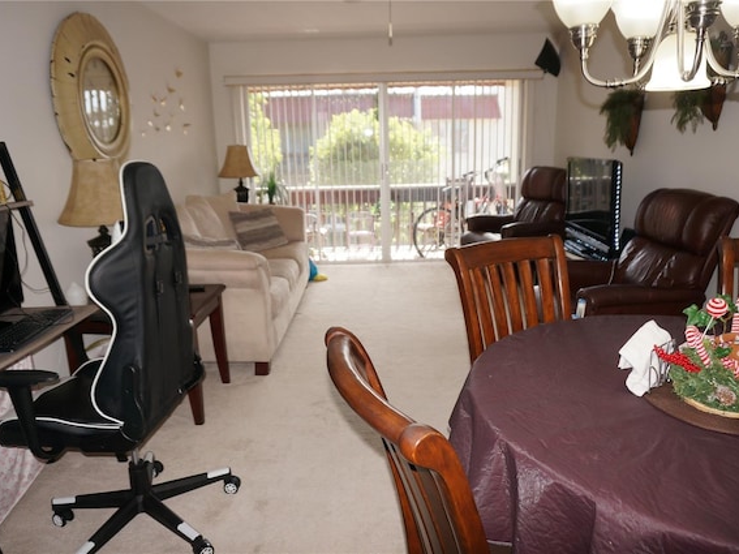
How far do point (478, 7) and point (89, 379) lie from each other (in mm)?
4075

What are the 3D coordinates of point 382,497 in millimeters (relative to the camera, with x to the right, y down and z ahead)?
(51, 859, 2174)

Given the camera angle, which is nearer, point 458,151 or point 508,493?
point 508,493

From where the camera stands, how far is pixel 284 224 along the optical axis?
5.21m

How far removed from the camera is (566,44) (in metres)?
5.56

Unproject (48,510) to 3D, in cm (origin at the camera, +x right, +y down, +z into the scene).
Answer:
(-123, 90, 215)

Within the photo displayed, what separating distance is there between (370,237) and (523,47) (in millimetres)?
2595

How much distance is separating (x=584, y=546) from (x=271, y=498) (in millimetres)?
1472

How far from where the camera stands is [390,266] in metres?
6.24

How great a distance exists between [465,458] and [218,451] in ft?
5.16

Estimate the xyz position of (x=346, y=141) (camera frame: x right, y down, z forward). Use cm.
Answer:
(-26, -148, 610)

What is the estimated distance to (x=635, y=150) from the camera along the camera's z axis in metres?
4.29

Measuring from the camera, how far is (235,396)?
3.07 m

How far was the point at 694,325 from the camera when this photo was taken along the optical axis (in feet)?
4.27

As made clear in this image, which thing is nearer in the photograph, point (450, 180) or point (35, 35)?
point (35, 35)

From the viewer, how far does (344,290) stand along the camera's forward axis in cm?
528

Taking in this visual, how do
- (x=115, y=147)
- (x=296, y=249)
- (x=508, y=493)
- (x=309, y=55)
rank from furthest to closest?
(x=309, y=55), (x=296, y=249), (x=115, y=147), (x=508, y=493)

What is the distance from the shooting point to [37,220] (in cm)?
285

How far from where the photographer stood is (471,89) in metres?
5.98

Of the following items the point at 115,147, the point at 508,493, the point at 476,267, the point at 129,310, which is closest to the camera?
the point at 508,493

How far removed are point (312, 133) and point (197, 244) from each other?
289 centimetres

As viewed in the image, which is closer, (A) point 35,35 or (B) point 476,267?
(B) point 476,267

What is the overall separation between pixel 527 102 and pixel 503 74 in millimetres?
394
